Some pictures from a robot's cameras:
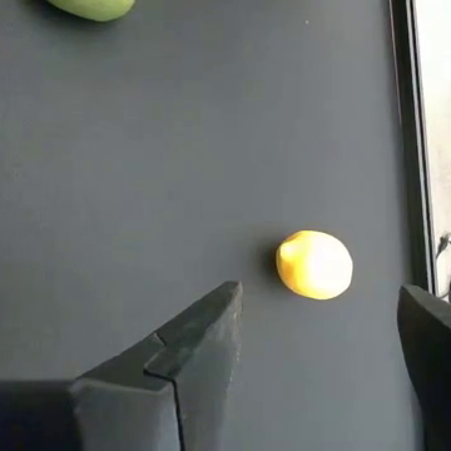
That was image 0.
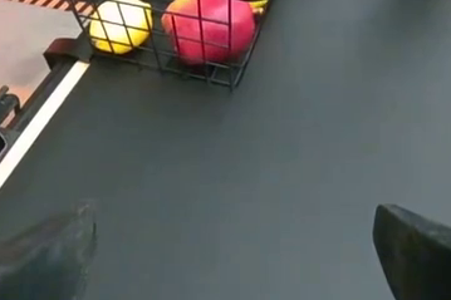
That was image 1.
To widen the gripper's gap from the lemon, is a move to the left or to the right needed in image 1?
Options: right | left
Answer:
right
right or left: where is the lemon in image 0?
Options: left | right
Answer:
right
